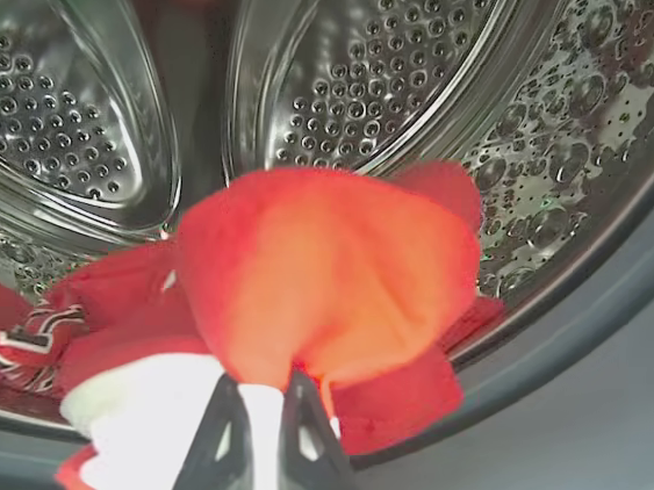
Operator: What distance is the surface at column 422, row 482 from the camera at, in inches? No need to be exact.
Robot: About 6 in.
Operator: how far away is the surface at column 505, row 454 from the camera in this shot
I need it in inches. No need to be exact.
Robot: I'd estimate 6 in.
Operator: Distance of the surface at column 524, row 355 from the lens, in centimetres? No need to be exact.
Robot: It's roughly 16 cm from the lens.
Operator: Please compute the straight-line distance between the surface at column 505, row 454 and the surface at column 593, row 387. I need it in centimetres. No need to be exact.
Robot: approx 3 cm
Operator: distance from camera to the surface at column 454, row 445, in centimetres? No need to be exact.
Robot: The surface at column 454, row 445 sits about 16 cm away.
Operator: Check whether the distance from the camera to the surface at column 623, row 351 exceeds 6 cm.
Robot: yes
